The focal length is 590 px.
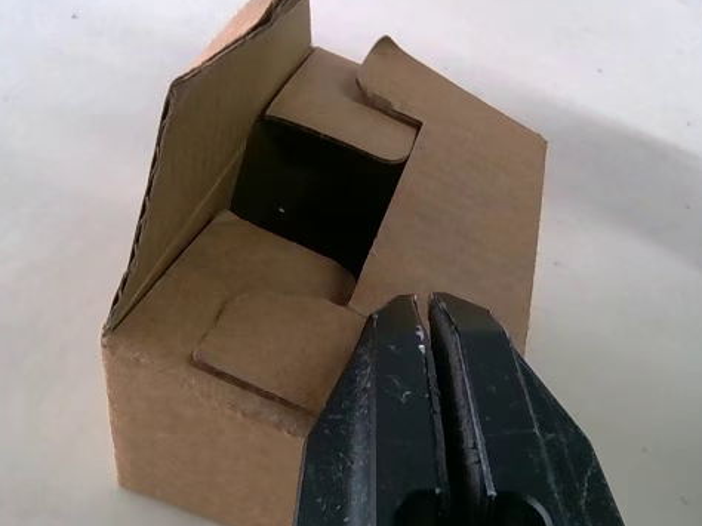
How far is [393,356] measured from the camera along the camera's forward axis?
0.073 m

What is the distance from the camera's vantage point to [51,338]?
15.1cm

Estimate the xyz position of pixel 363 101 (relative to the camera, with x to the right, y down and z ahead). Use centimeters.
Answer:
(0.3, -3.8, 13.9)

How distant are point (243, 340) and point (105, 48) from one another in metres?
0.188

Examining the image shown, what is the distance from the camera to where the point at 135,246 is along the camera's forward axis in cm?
8.8

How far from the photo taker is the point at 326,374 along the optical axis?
0.096 m

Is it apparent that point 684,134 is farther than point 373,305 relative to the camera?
Yes

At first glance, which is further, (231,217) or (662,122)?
(662,122)

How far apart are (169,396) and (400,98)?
3.45 inches

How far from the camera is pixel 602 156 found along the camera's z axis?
0.281m

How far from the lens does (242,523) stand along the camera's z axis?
0.122 metres

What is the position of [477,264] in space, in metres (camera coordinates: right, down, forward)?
(0.026, 0.000, 0.119)

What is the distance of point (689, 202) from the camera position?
279 mm

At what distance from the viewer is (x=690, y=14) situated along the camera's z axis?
47.1cm

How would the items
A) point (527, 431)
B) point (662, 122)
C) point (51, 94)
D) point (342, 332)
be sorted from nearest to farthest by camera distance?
point (527, 431)
point (342, 332)
point (51, 94)
point (662, 122)

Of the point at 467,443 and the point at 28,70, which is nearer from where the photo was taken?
the point at 467,443

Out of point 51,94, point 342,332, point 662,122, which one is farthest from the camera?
point 662,122

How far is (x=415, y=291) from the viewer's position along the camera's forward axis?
109mm

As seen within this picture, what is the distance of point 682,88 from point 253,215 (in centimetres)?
33.6

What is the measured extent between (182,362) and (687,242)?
244mm

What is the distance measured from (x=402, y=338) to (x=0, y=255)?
136 millimetres

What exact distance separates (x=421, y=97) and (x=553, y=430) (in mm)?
105

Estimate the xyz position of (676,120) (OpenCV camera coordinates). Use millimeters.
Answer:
(190, -83, 331)
